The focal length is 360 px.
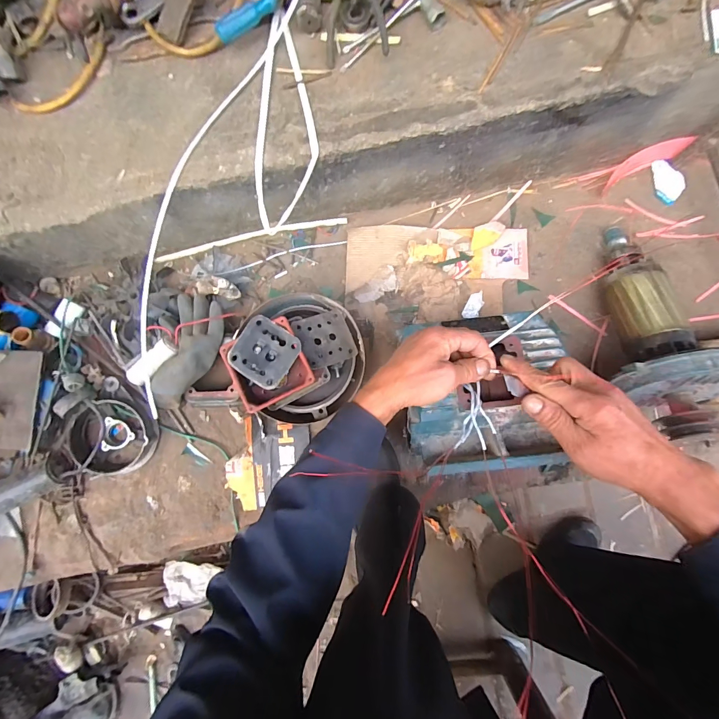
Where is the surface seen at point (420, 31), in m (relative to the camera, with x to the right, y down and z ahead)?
(0.085, -0.456, 0.499)

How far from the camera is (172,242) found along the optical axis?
614 mm

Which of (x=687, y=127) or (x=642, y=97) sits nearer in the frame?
(x=642, y=97)

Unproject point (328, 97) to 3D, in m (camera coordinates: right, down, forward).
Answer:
(-0.043, -0.360, 0.493)

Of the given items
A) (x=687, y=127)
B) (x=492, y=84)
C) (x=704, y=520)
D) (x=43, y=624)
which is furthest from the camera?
(x=43, y=624)

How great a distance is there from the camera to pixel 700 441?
1.513 feet

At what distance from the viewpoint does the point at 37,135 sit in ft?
1.663

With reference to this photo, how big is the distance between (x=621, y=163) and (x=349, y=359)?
0.592m

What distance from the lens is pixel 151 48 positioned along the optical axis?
1.664ft

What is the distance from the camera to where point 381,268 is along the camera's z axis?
0.627 meters

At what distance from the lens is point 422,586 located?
2.427ft

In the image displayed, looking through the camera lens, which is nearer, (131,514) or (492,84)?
(492,84)

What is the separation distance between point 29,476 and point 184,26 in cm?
70.8

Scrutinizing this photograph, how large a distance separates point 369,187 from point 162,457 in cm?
57.8

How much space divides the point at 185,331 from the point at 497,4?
2.130ft

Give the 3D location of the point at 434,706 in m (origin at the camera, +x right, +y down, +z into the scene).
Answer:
(0.052, 0.243, 0.252)

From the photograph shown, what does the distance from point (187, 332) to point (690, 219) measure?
877 mm

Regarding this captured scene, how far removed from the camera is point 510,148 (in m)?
0.552

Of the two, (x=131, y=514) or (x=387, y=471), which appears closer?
(x=387, y=471)

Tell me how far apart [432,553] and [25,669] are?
2.880ft

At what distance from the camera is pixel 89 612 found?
0.761 meters

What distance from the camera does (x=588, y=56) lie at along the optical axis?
19.05 inches

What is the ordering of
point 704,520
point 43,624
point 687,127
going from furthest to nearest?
point 43,624
point 687,127
point 704,520
